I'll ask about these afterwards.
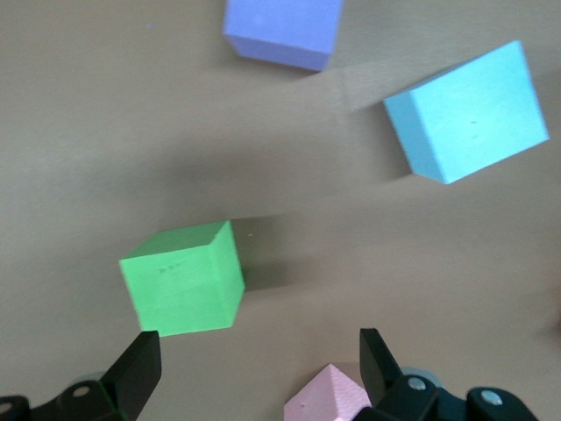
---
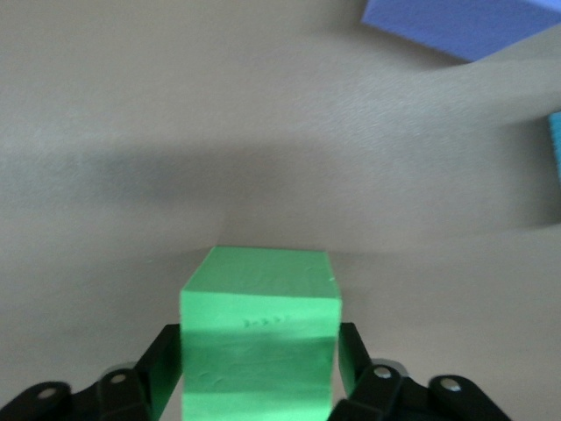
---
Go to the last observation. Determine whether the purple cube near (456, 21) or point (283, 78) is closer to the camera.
The nearer one is the purple cube near (456, 21).
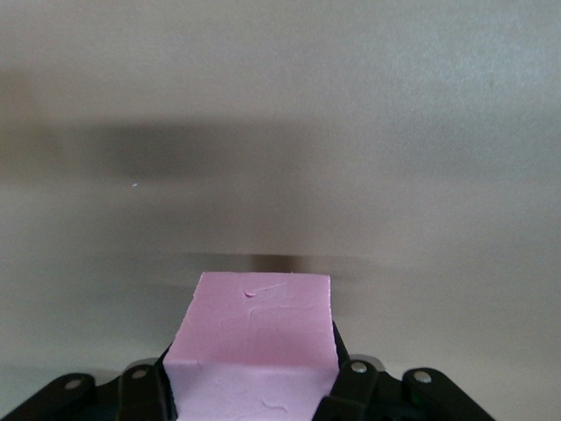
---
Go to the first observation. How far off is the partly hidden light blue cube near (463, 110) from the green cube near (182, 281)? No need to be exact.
They're about 0.20 m apart.
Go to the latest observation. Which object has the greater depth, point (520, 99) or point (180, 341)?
Probably point (520, 99).
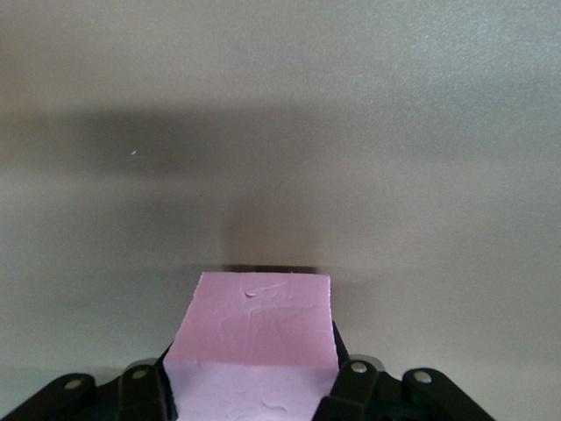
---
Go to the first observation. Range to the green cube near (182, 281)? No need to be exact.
It's roughly 0.22 m from the lens.
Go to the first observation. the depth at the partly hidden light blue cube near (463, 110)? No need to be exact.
0.19 m from the camera.
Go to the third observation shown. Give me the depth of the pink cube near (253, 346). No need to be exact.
Maybe 0.12 m.
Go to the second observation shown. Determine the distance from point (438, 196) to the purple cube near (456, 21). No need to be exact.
About 0.08 m, straight-line.
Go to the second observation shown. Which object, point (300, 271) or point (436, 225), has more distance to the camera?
Point (436, 225), by depth.
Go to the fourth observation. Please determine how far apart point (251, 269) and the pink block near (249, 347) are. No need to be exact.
I'd say 0.06 m.
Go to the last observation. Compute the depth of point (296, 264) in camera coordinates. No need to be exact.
Somewhere near 0.18 m.
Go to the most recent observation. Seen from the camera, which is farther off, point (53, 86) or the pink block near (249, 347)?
My answer is point (53, 86).
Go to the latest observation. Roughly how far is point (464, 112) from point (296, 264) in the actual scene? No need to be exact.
About 0.10 m apart.
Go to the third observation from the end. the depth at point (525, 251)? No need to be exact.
Roughly 0.18 m.
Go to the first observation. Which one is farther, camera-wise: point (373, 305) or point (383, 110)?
I think point (373, 305).
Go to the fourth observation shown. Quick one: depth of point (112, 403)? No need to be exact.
0.10 m or so.
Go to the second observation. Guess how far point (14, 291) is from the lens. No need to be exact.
Depth: 0.19 m.
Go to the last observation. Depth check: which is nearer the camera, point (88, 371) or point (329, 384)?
It looks like point (329, 384) is nearer.
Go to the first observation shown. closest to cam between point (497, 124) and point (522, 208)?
That's point (497, 124).
